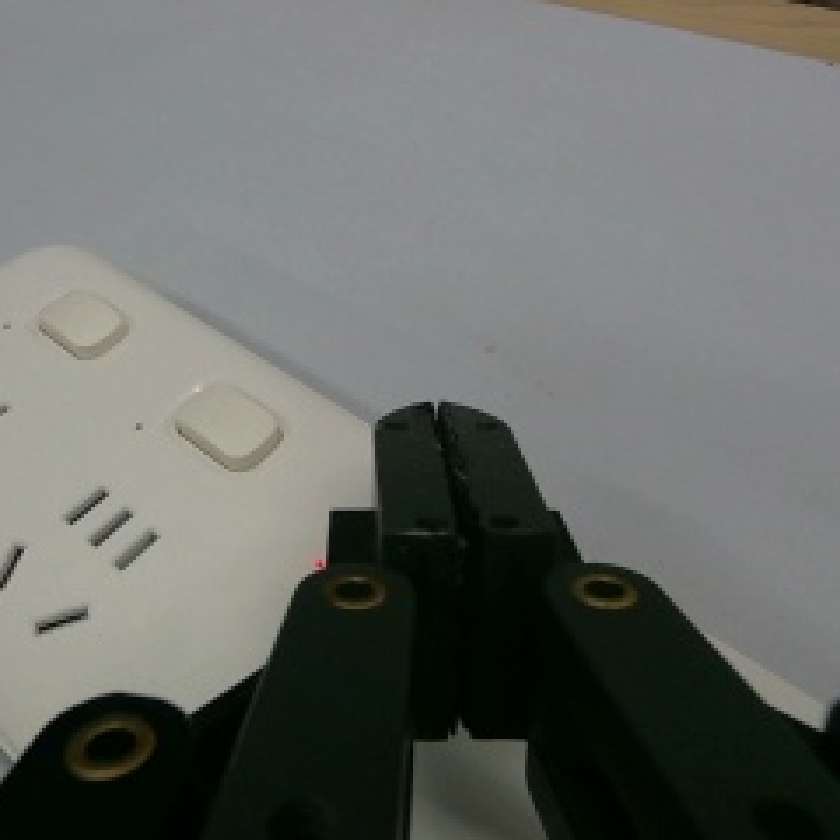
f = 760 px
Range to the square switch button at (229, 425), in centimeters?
12.6 centimeters
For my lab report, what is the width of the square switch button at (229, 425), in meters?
0.012 meters
